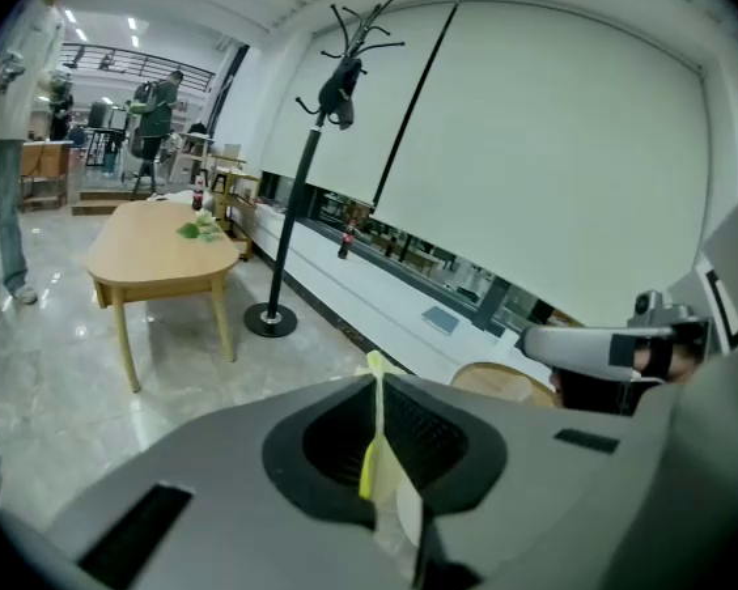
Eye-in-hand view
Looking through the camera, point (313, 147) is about 69.3 centimetres away.
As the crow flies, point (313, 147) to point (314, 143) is 1.8 centimetres.
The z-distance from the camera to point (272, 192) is 217.0 centimetres.
